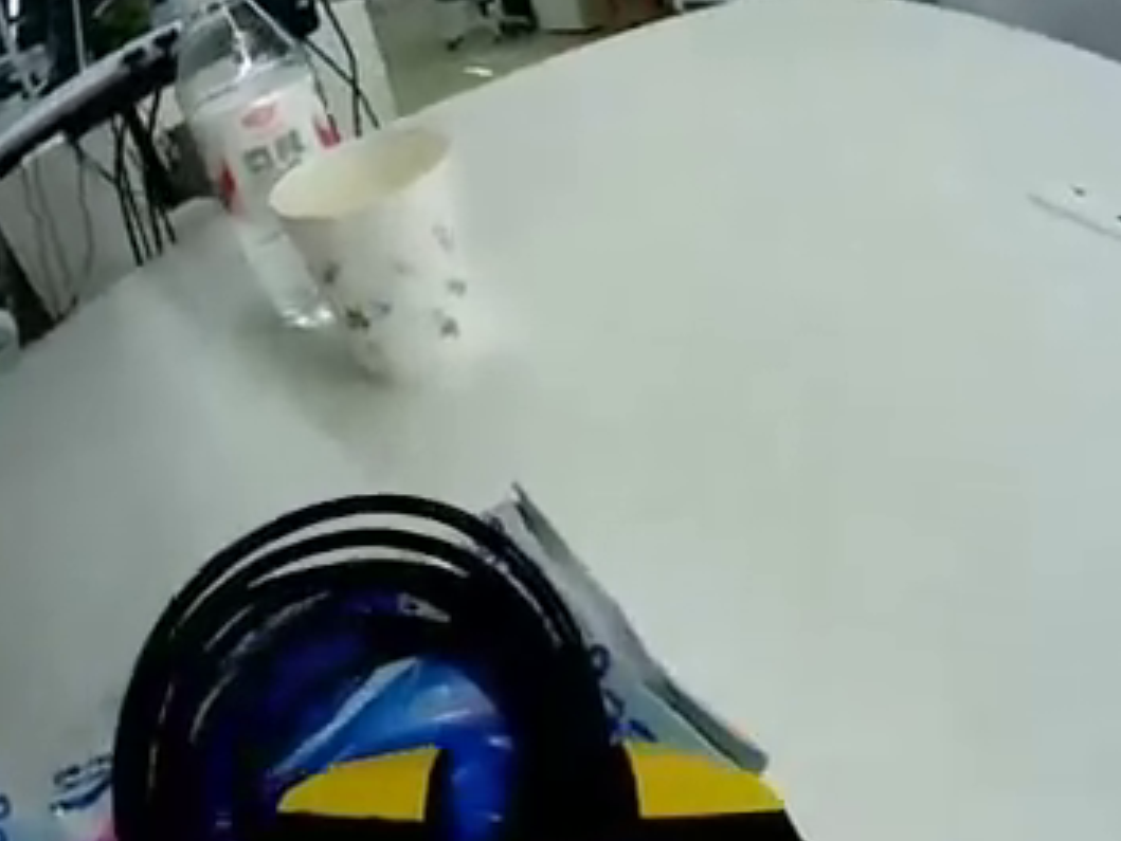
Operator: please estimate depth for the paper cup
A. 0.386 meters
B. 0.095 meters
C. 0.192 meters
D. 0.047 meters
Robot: C.
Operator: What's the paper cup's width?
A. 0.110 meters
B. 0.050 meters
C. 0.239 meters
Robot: B.
